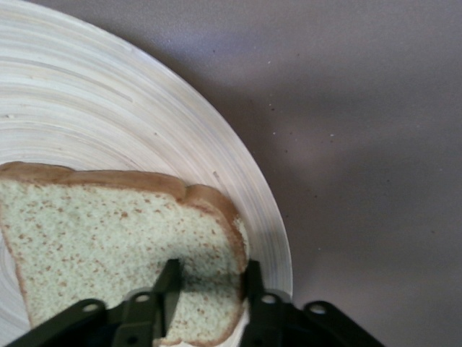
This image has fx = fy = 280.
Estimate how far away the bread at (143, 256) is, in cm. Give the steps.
True size ≈ 13.2 cm
Edge pixels: (7, 246), (245, 265)
Size in pixels = √((245 - 7)² + (265 - 246)²) = 239 px
Depth = focal length × true size / size in pixels = 280 × 13.2 / 239 = 15.5 cm
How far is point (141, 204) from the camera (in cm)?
13.7
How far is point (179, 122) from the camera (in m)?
0.132
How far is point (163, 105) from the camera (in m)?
0.130
